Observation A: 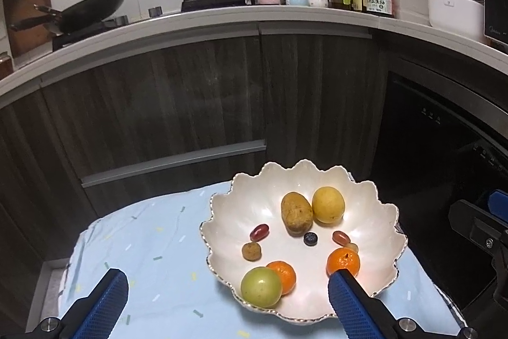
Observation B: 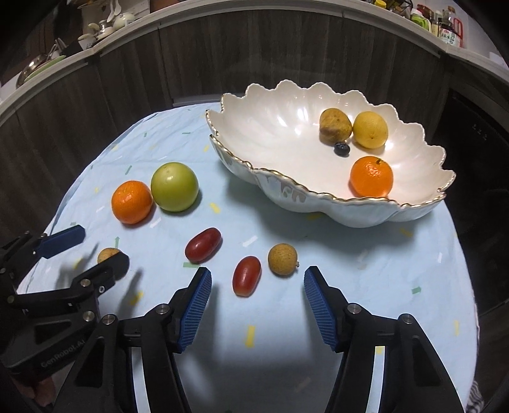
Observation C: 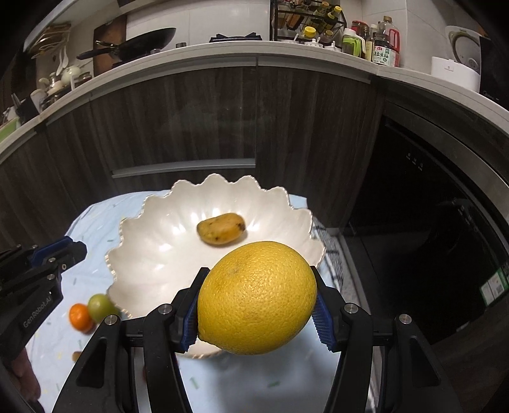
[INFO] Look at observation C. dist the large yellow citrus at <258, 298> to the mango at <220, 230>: 8.4 inches.
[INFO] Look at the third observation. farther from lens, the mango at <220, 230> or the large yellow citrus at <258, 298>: The mango.
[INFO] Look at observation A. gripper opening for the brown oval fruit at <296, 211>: 2.0 inches.
